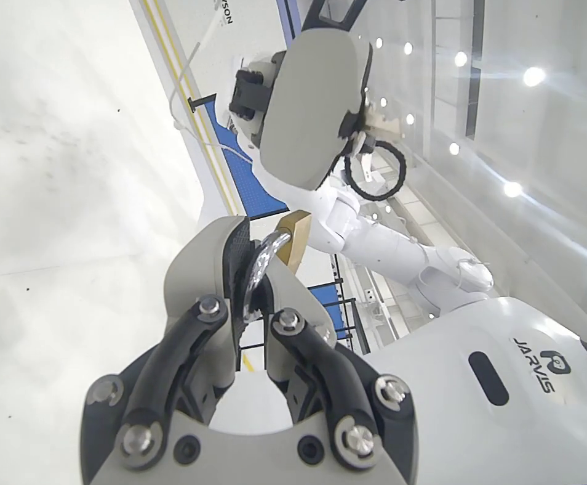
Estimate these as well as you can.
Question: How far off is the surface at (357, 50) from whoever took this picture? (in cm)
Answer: ~11 centimeters

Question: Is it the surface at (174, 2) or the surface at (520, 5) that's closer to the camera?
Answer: The surface at (174, 2)

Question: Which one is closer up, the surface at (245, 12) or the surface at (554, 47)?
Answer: The surface at (245, 12)

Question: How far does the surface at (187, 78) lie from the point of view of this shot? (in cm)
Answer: ~278 centimeters

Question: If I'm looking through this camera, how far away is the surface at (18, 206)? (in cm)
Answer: ~20 centimeters

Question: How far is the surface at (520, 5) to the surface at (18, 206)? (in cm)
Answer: ~653 centimeters

